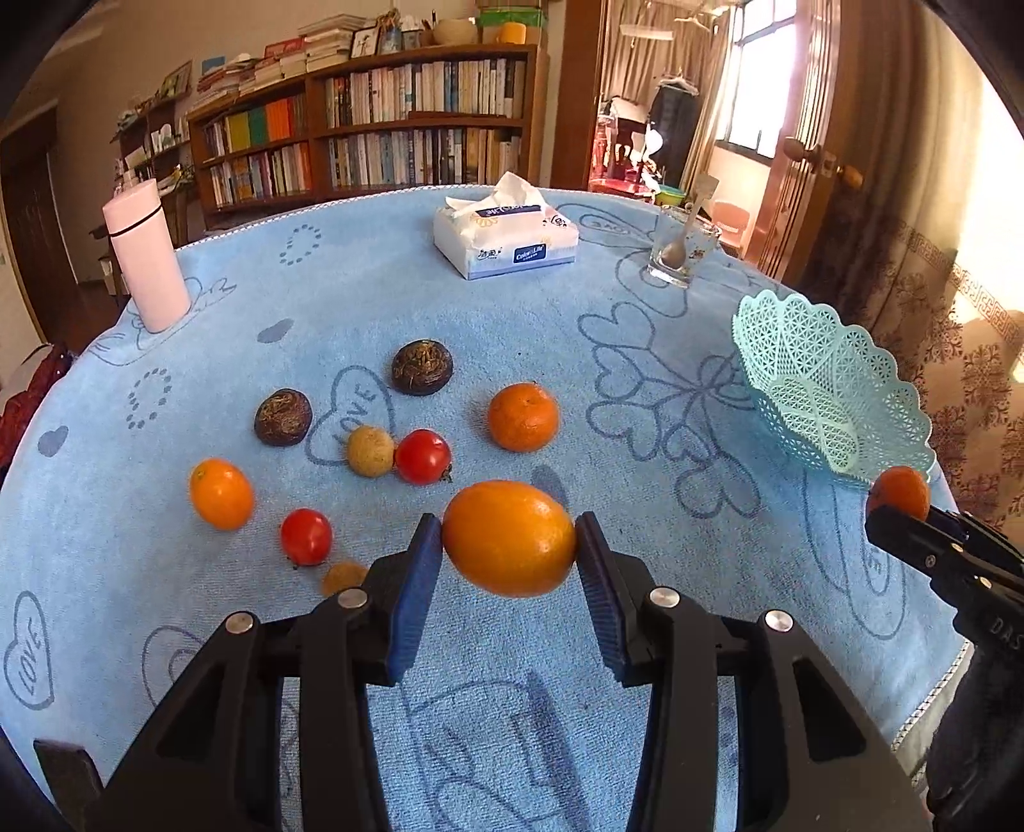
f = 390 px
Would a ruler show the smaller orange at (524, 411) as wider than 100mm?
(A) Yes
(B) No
(B)
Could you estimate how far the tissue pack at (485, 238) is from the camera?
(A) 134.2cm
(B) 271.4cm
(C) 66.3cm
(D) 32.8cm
(D)
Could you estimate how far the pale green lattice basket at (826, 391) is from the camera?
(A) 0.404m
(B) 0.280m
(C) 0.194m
(B)
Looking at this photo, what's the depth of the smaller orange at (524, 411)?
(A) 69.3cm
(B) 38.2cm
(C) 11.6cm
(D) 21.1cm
(D)
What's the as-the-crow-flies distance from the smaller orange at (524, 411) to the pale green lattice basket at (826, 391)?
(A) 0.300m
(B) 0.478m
(A)
